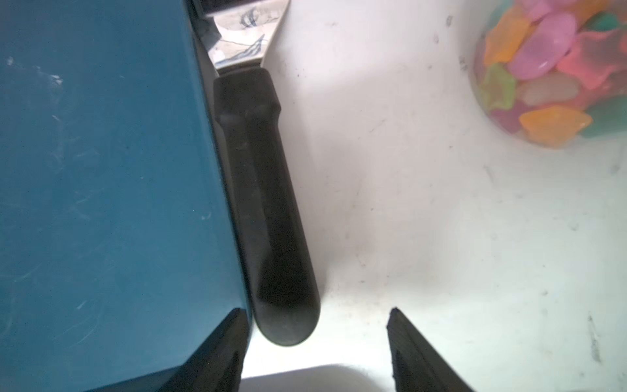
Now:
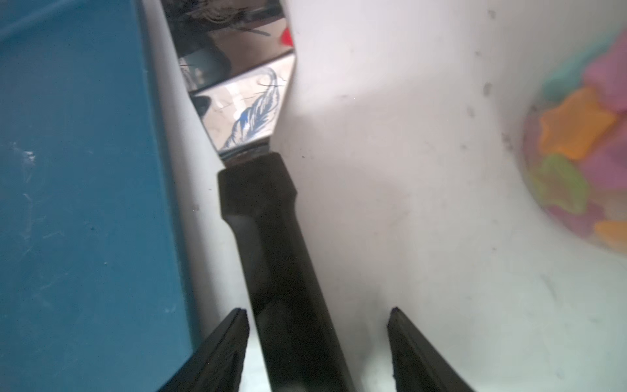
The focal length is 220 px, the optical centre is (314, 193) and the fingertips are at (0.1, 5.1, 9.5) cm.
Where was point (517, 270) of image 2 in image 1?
[466, 162]
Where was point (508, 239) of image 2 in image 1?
[461, 139]
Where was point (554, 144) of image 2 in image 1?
[493, 54]
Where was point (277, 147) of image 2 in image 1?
[272, 67]
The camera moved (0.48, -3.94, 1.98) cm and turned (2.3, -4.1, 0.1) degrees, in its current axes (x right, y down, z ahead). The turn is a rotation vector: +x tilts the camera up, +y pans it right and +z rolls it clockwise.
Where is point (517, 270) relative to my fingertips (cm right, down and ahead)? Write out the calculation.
Same point in image 1: (466, 162)
Lens distortion: small
Corrected for the turn = (466, 162) rotated by (-2.3, 4.1, -0.1) degrees = (490, 169)
Parallax in y = 169 - 270 = -101 px
Pixels from centre = 169 - 193 = -24 px
Depth = (focal length * move down - pixels from centre * move ahead) / parallax = (220 * (-3.94) - (-24) * 1.98) / (-101) = (-866.8 - (-47.52)) / (-101) = -819.28 / (-101) = 8.1 cm
Right of the camera = (x - centre x) * depth / focal length = (517 - 314) * 8.1 / 220 = 7.5 cm
Down from the camera = (y - centre y) * depth / focal length = (270 - 193) * 8.1 / 220 = 2.8 cm
Offset = (right, down, depth) - fingertips = (7.5, 2.8, 8.1) - (0.1, 5.1, 9.5) = (7.4, -2.3, -1.4) cm
Would the fingertips close on that exact spot? no
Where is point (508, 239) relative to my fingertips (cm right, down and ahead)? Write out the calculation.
Same point in image 1: (461, 139)
Lens distortion: small, but non-square pixels can throw off triangulation
Estimated depth ~ 9.0 cm
Right of the camera = (x - centre x) * depth / focal length = (508 - 314) * 9.0 / 220 = 7.9 cm
Down from the camera = (y - centre y) * depth / focal length = (239 - 193) * 9.0 / 220 = 1.9 cm
Offset = (right, down, depth) - fingertips = (7.9, 1.9, 9.0) - (0.1, 5.1, 9.5) = (7.8, -3.2, -0.5) cm
Would the fingertips close on that exact spot? no
